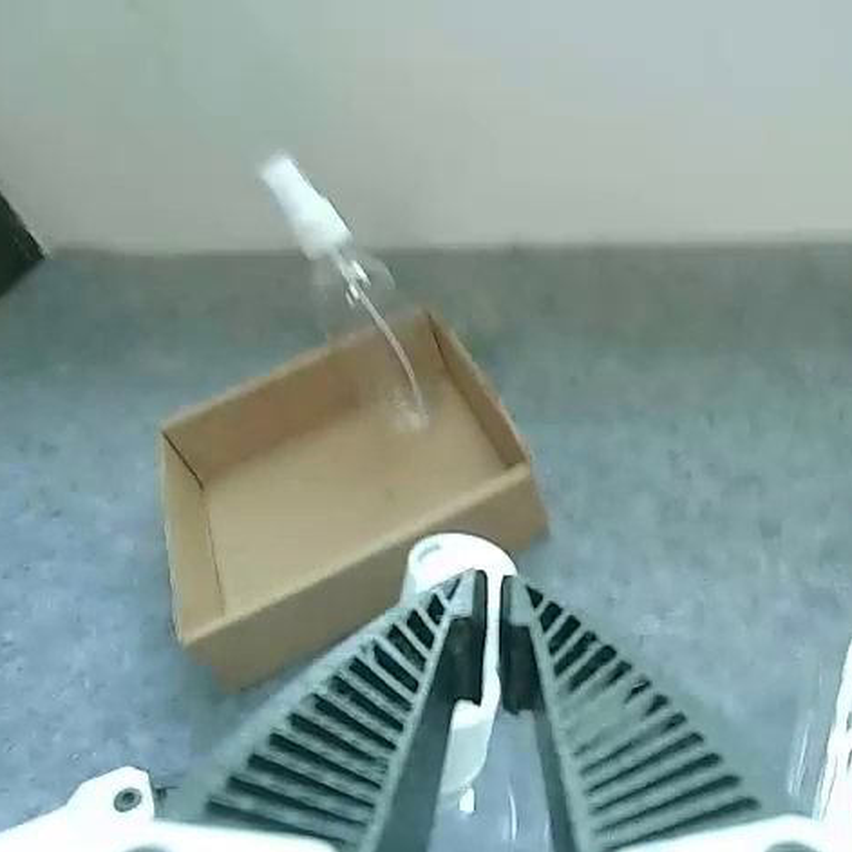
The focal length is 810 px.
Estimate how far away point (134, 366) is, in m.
0.557
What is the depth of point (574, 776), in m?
0.086
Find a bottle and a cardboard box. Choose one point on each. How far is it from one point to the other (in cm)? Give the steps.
Bottle: at (355, 290), depth ≈ 37.9 cm
Cardboard box: at (299, 505), depth ≈ 41.3 cm
Offset in the image plane ≈ 10.9 cm
Depth offset = 41.3 − 37.9 = 3.4 cm
Straight-line distance = √(offset in the image plane² + depth offset²) = √(10.9² + 3.4²) = 11.4 cm
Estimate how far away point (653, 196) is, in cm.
48.6
